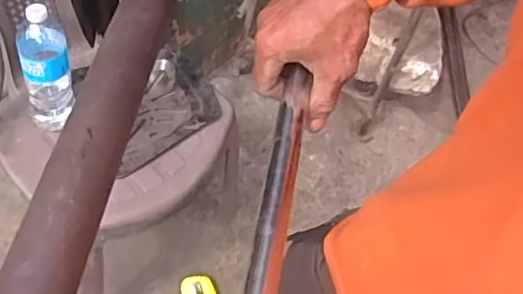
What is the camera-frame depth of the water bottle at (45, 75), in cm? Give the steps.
Opposite edges: (33, 3), (59, 131)
True span across the line of sight ≈ 21.9 cm
Span in pixels = sqrt((59 - 33)^2 + (131 - 3)^2) = 131 px
Focal length ≈ 600 px
Distance from the camera = focal length * true span / span in pixels = 600 * 21.9 / 131 = 100.3 cm
